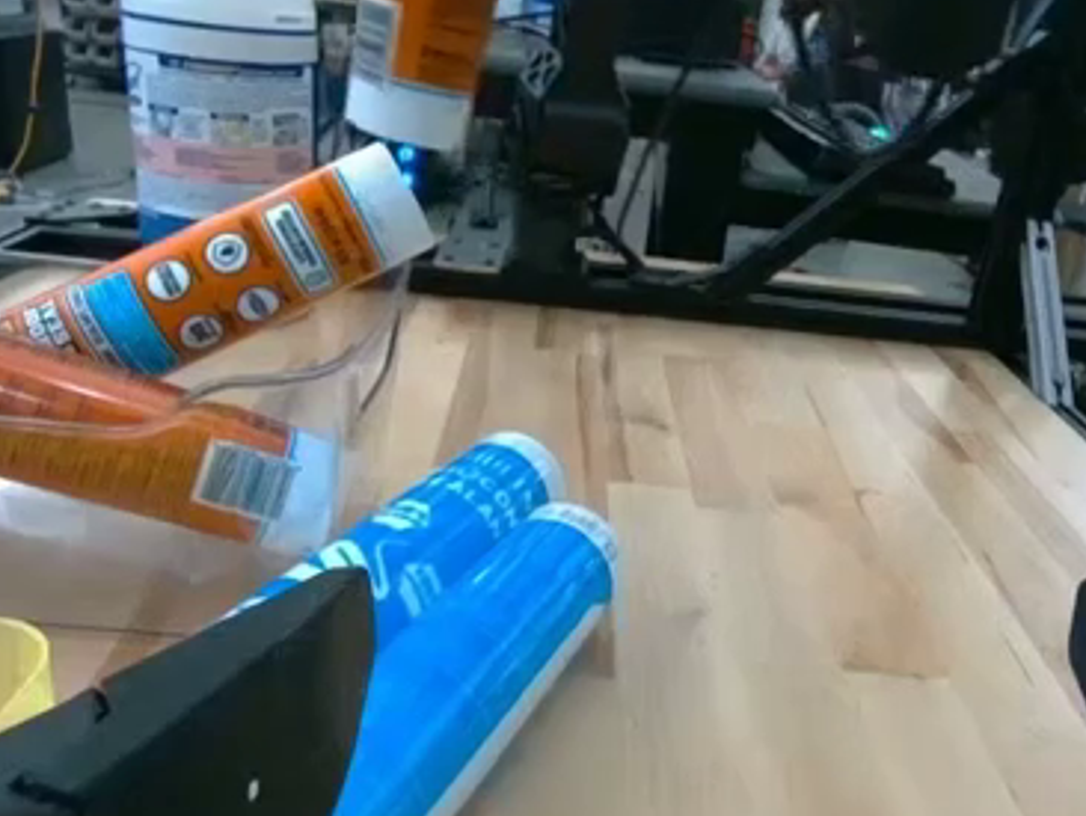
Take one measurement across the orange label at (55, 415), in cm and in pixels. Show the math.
Physical span ≈ 4.3 cm
Opposite edges: (36, 484), (72, 356)
Apparent span = √((72 - 36)² + (484 - 356)²) = 133 px
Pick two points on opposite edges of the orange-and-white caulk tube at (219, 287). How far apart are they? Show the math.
Physical span ≈ 4.5 cm
Opposite edges: (191, 225), (241, 336)
Apparent span = √((241 - 191)² + (336 - 225)²) = 122 px
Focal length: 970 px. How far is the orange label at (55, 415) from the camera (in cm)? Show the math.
Distance = focal length · physical span / apparent span = 970 · 4.3 / 133 = 31.4 cm
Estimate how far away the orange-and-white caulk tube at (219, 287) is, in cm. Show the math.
Distance = focal length · physical span / apparent span = 970 · 4.5 / 122 = 35.8 cm
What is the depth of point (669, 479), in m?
0.495
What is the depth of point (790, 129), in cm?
103.4
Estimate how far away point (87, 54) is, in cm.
363.2
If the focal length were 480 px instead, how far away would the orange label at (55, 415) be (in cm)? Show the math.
Distance = focal length · physical span / apparent span = 480 · 4.3 / 133 = 15.5 cm
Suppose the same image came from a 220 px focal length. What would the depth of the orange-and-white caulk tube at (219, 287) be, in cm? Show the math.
Distance = focal length · physical span / apparent span = 220 · 4.5 / 122 = 8.1 cm
